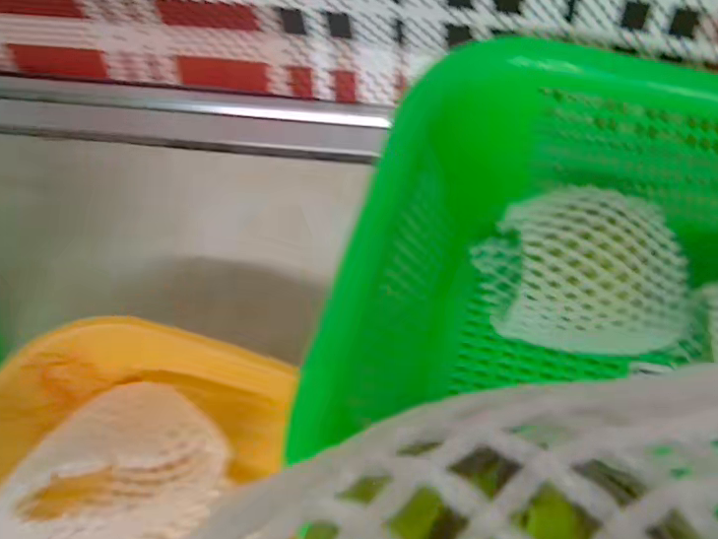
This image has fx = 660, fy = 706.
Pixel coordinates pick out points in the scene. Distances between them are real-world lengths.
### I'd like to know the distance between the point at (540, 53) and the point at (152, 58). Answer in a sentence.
The distance is about 11.5 inches.

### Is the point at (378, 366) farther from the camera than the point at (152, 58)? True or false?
False

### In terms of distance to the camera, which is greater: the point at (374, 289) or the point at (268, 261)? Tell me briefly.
The point at (268, 261), I'd say.

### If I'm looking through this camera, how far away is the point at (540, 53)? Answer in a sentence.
It's 13.2 inches away.

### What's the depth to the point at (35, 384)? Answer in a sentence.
I'd estimate 13.2 inches.

